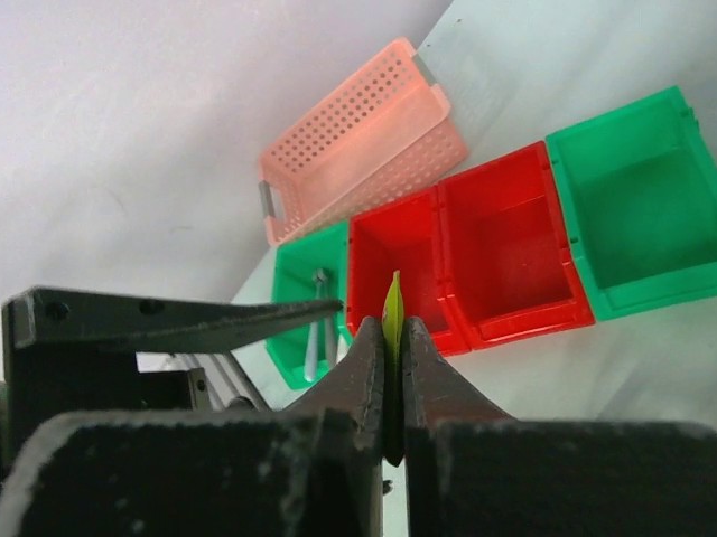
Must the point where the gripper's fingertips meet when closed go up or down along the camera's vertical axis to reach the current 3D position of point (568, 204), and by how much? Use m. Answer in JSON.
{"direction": "up", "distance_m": 0.075}

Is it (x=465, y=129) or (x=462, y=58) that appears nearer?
(x=465, y=129)

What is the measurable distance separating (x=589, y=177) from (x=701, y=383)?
23.2 cm

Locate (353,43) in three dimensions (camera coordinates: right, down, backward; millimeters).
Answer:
(-7, -364, -777)

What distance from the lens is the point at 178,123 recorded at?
2.285 feet

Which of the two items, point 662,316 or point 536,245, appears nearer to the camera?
point 662,316

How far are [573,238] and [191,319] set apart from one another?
319 mm

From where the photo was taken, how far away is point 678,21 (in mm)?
505

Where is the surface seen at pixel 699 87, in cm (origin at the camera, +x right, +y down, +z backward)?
(34.5, -18.4, -45.9)

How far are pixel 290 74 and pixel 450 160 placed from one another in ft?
0.99

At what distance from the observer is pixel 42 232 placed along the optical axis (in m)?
0.67

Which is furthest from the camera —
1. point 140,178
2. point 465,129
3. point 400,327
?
point 140,178

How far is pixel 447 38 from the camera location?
74.6 cm

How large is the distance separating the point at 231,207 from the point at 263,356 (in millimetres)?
253

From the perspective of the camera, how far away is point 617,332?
1.357 feet

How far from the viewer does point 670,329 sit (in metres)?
0.39

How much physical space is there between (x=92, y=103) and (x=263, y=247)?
1.090ft

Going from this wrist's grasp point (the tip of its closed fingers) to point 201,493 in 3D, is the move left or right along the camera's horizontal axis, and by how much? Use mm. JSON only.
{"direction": "left", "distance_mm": 22}

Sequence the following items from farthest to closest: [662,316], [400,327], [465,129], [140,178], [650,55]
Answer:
[140,178] > [465,129] > [650,55] > [662,316] > [400,327]

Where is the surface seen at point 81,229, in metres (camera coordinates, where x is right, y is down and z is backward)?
(-0.380, -0.053, -0.691)

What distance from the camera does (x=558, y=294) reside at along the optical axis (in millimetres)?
459

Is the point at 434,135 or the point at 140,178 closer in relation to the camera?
the point at 434,135

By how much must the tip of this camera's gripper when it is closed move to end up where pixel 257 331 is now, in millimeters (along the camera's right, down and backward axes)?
(-57, 11, -76)

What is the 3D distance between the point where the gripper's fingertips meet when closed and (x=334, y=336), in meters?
0.43

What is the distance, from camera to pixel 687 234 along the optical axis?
407mm

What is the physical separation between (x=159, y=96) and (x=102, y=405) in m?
0.57

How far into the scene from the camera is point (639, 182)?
1.502 feet
